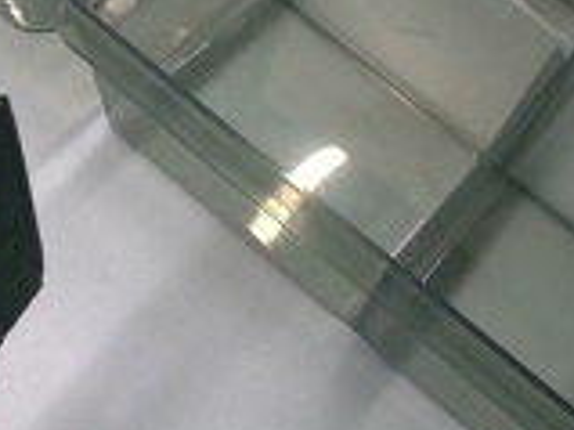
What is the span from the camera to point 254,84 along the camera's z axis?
0.529 feet

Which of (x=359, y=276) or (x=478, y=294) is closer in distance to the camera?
(x=359, y=276)

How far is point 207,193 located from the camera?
0.469 feet

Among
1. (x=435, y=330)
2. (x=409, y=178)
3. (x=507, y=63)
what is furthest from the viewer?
(x=409, y=178)

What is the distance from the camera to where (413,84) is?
0.520ft

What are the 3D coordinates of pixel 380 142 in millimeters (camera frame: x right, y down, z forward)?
(19, -15, 159)

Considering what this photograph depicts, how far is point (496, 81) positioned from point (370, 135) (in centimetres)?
3.1

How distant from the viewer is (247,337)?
0.142 m

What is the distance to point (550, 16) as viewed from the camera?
0.174m

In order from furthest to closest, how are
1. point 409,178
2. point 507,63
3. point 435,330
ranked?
1. point 409,178
2. point 507,63
3. point 435,330

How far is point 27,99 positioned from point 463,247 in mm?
90

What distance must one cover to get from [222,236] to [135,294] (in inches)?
0.73

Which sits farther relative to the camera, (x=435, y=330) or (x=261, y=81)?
(x=261, y=81)

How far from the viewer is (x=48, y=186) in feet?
0.495

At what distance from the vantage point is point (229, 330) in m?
0.142

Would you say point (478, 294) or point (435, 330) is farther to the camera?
point (478, 294)

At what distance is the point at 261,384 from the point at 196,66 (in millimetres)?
65

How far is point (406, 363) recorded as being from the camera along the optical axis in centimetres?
13.5

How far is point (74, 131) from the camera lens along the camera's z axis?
0.155m

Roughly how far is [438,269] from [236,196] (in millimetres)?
41

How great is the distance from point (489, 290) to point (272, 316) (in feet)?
0.136

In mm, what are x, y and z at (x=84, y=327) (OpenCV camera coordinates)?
(-34, 19, 141)

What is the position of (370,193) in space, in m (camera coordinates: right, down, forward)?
(0.017, -0.004, 0.154)
